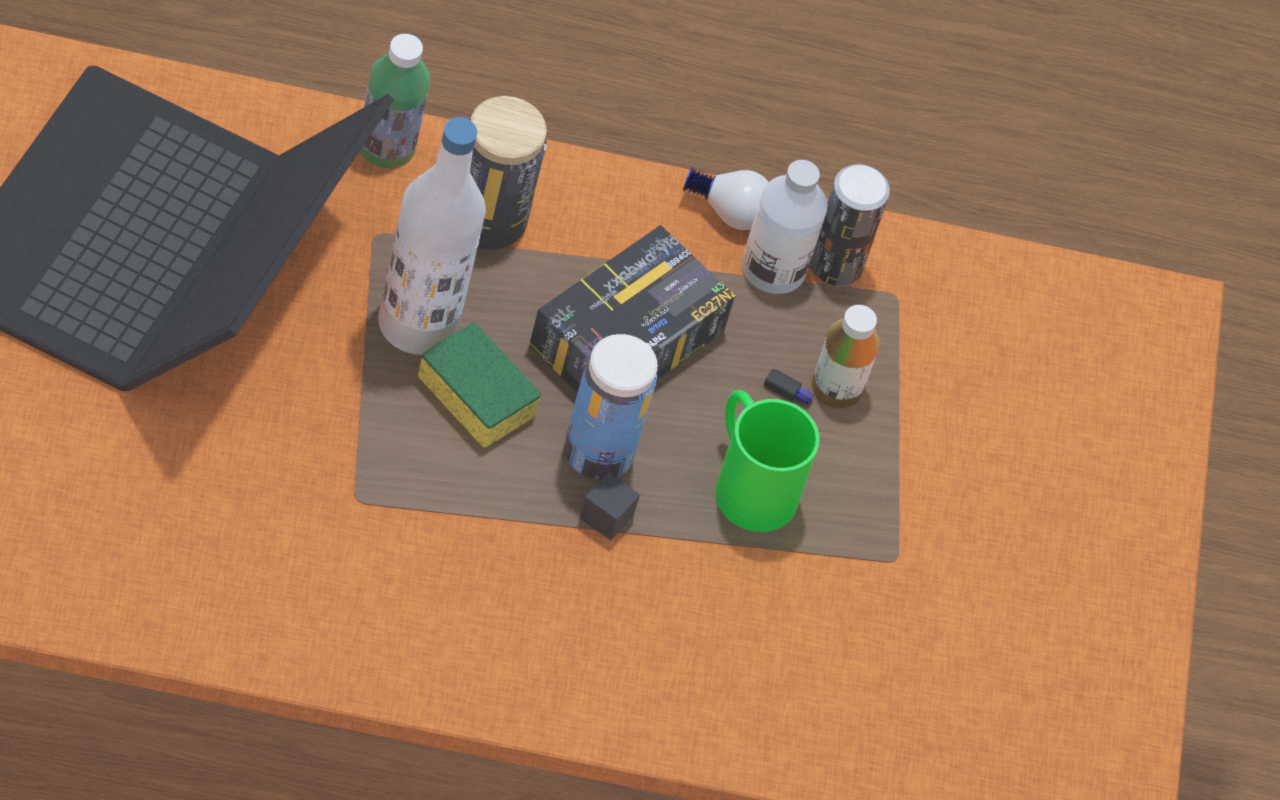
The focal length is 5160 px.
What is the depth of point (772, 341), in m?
4.898
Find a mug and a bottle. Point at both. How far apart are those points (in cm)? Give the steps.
Mug: at (765, 462), depth ~ 481.3 cm
Bottle: at (785, 230), depth ~ 484.5 cm
Difference across the image ~ 21.8 cm
Depth difference = 484.5 - 481.3 = 3.2 cm
Total distance = sqrt(difference across the image**2 + depth difference**2) = sqrt(21.8**2 + 3.2**2) = 22.0 cm
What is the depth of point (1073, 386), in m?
4.927
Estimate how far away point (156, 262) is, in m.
4.821
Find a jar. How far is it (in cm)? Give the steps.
Pixel: (507, 166)
Opposite edges: (470, 172), (539, 172)
Apparent size = 539 - 470 = 69 px
Physical size ~ 6.4 cm
Distance = focal length * physical size / apparent size = 5160 * 6.4 / 69 = 478.6 cm
